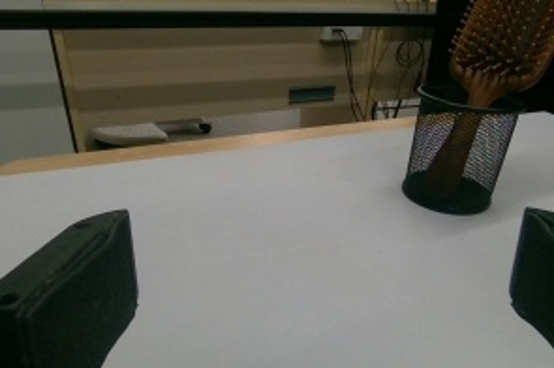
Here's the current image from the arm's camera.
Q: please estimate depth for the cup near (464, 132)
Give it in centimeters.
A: Around 33 centimeters.
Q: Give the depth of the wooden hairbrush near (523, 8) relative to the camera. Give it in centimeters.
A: Around 35 centimeters.
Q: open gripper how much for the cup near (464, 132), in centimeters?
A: Around 7 centimeters.
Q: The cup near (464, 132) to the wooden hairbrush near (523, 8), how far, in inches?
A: Around 5 inches.
